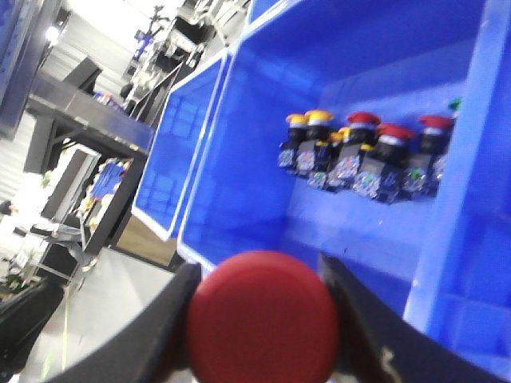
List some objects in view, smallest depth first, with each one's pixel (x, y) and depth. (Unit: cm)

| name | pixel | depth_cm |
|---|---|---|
| blue plastic bin | [445, 261] | 18.8 |
| blue plastic bin | [161, 199] | 101.2 |

